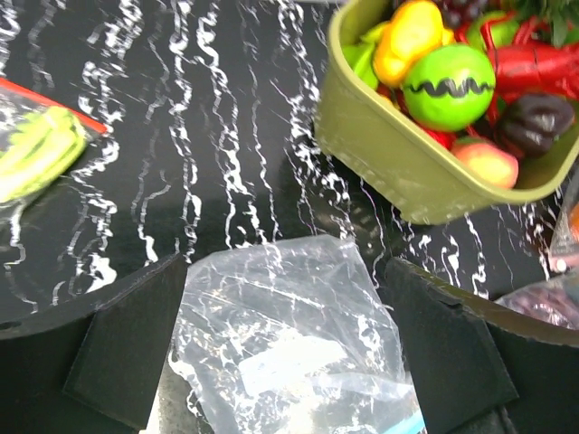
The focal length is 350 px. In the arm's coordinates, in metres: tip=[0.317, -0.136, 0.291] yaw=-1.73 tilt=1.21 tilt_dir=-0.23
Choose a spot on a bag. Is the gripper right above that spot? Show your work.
Bag: pixel (45, 136)
Spot straight below the gripper: (243, 315)
Error right in the picture ≈ -0.238 m
Error up in the picture ≈ 0.191 m
Picture right, in the arm's axes = (cos(yaw), sin(yaw)) = (cos(-1.73), sin(-1.73)) = (-0.159, -0.987)
Picture up, in the arm's axes = (-sin(yaw), cos(yaw)) = (0.987, -0.159)
Move = error right × picture right + error up × picture up = -0.238 × (-0.159, -0.987) + 0.191 × (0.987, -0.159) = (0.226, 0.205) m
New position = tip + move = (0.317, -0.136) + (0.226, 0.205) = (0.543, 0.069) m
Length of the move = √(0.226² + 0.205²) = 0.305 m
Lined up (within 0.02 m)? 0.305 ≥ 0.02, so no
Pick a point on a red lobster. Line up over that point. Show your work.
Red lobster: pixel (529, 65)
Spot straight below the gripper: (243, 315)
Error right in the picture ≈ 0.268 m
Error up in the picture ≈ 0.240 m
Picture right, in the arm's axes = (cos(yaw), sin(yaw)) = (cos(-1.73), sin(-1.73)) = (-0.159, -0.987)
Picture up, in the arm's axes = (-sin(yaw), cos(yaw)) = (0.987, -0.159)
Move = error right × picture right + error up × picture up = 0.268 × (-0.159, -0.987) + 0.240 × (0.987, -0.159) = (0.194, -0.303) m
New position = tip + move = (0.317, -0.136) + (0.194, -0.303) = (0.511, -0.439) m
Length of the move = √(0.194² + (-0.303)²) = 0.360 m
Lined up already (within 0.02 m)? 0.360 ≥ 0.02, so no
